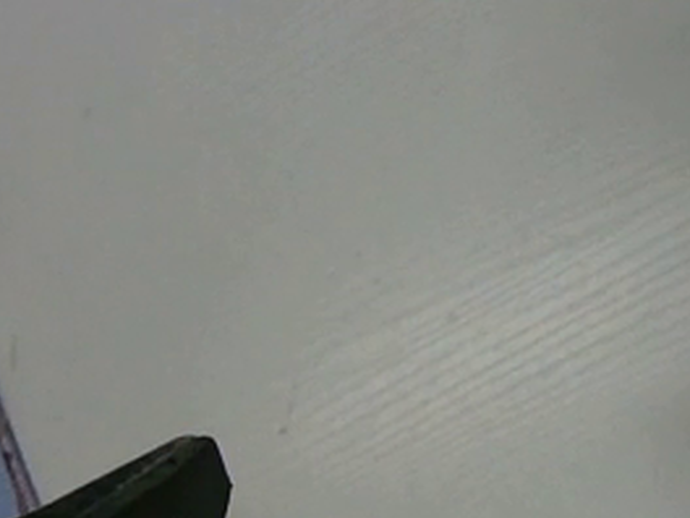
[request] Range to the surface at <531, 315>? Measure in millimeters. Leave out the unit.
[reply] 327
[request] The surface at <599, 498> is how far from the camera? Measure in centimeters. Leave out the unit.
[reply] 31.5
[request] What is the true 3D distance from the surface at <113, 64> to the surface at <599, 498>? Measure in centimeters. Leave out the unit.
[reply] 23.6
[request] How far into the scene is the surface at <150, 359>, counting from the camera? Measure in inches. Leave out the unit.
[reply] 15.4
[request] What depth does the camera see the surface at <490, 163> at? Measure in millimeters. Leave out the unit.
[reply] 335
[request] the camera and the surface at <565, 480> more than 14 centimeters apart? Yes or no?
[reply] Yes
